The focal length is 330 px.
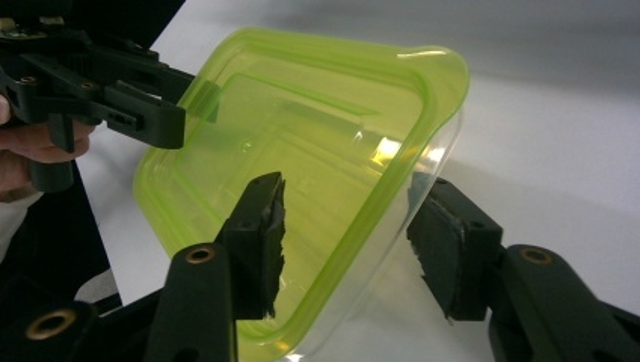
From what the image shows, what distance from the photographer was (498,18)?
0.508 ft

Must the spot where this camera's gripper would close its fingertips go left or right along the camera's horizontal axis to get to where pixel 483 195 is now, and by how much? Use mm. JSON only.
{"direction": "right", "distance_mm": 55}

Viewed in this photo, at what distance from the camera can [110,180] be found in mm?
324

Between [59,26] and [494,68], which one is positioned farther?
[59,26]

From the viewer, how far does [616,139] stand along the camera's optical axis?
0.111m

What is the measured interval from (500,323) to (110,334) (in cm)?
7.6

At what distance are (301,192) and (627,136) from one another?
126mm

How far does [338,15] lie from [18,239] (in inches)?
16.26

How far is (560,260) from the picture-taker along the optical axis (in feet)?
0.216

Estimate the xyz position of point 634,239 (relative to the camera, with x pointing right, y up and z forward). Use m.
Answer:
(0.095, -0.018, 0.099)

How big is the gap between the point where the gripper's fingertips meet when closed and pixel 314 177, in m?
0.050

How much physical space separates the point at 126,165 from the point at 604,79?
14.01 inches

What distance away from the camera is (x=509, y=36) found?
0.486ft

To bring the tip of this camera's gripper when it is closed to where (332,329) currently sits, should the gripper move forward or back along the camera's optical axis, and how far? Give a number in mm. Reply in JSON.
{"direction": "forward", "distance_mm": 25}

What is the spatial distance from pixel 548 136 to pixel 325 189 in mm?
91

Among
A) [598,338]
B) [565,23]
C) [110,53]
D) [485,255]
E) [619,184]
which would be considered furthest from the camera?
[110,53]

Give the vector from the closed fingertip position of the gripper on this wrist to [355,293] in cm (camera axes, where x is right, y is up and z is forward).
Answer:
(0.6, -4.0, 2.3)

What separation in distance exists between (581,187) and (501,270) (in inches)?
2.69

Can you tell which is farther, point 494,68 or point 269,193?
point 494,68

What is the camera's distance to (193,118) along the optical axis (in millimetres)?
204

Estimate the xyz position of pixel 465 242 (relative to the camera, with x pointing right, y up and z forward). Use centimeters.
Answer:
(3.1, -1.3, 7.0)

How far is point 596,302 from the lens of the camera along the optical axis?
0.055m

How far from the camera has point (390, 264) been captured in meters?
0.136

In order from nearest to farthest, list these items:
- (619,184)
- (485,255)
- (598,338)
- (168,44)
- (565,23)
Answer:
(598,338) → (485,255) → (619,184) → (565,23) → (168,44)

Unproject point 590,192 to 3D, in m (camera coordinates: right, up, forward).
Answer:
(0.091, -0.004, 0.109)

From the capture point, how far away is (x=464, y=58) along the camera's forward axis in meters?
0.157
